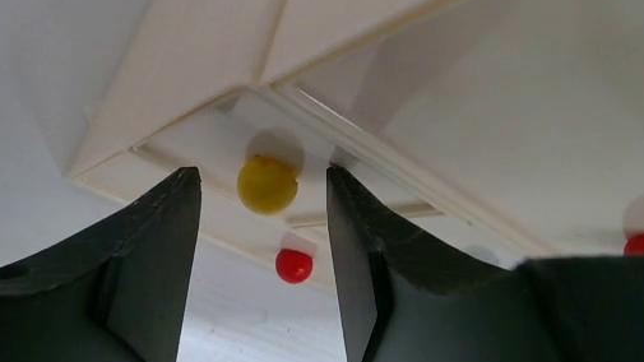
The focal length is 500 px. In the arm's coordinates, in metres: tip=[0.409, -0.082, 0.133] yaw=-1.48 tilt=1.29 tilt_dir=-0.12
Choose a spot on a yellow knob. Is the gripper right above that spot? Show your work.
Yellow knob: at (265, 185)
Going straight down, the gripper lands at: (259, 177)
Offset right in the picture ≈ 0.003 m
Offset up in the picture ≈ -0.002 m
Picture right, in the arm's axes = (cos(yaw), sin(yaw)) = (cos(-1.48), sin(-1.48)) = (0.091, -0.996)
Picture up, in the arm's axes = (-sin(yaw), cos(yaw)) = (0.996, 0.091)
Move = offset right · picture right + offset up · picture up = 0.003 · (0.091, -0.996) + (-0.002) · (0.996, 0.091) = (-0.002, -0.003) m
Target = tip + move = (0.409, -0.082) + (-0.002, -0.003) = (0.407, -0.085) m
Distance to move = √((-0.002)² + (-0.003)²) = 0.004 m
Lined up (within 0.02 m)? 0.004 < 0.02, so yes
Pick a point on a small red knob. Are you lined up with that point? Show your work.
Small red knob: at (293, 265)
Going straight down, the gripper lands at: (259, 177)
Offset right in the picture ≈ 0.076 m
Offset up in the picture ≈ -0.021 m
Picture right, in the arm's axes = (cos(yaw), sin(yaw)) = (cos(-1.48), sin(-1.48)) = (0.091, -0.996)
Picture up, in the arm's axes = (-sin(yaw), cos(yaw)) = (0.996, 0.091)
Move = offset right · picture right + offset up · picture up = 0.076 · (0.091, -0.996) + (-0.021) · (0.996, 0.091) = (-0.014, -0.078) m
Target = tip + move = (0.409, -0.082) + (-0.014, -0.078) = (0.395, -0.160) m
Distance to move = √((-0.014)² + (-0.078)²) = 0.079 m
Lined up (within 0.02 m)? 0.079 ≥ 0.02, so no
